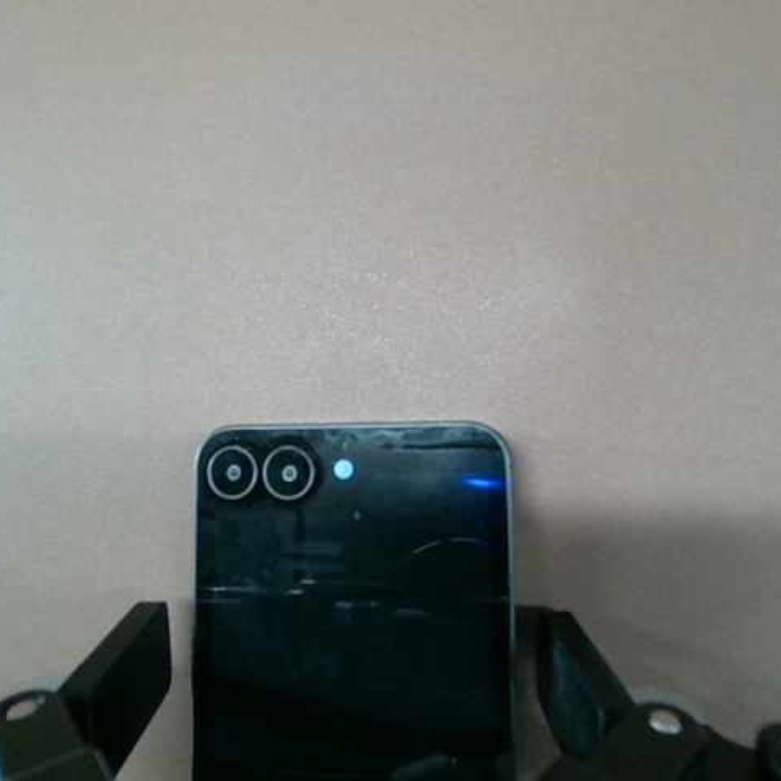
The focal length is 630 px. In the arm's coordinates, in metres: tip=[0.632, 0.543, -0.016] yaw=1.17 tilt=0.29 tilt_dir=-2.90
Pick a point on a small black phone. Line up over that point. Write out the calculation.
Small black phone: at (347, 601)
Going straight down, the gripper lands at: (359, 622)
Error right in the image: about 0.004 m
Error up in the image: about 0.011 m
Image right, in the arm's axes = (cos(yaw), sin(yaw)) = (cos(1.17), sin(1.17)) = (0.390, 0.921)
Image up, in the arm's axes = (-sin(yaw), cos(yaw)) = (-0.921, 0.390)
Move = error right * image right + error up * image up = 0.004 * (0.390, 0.921) + 0.011 * (-0.921, 0.390) = (-0.009, 0.008) m
New position = tip + move = (0.632, 0.543) + (-0.009, 0.008) = (0.623, 0.551) m
Length of the move = sqrt((-0.009)^2 + 0.008^2) = 0.012 m
Already lined up (within 0.02 m)? 0.012 < 0.02, so yes
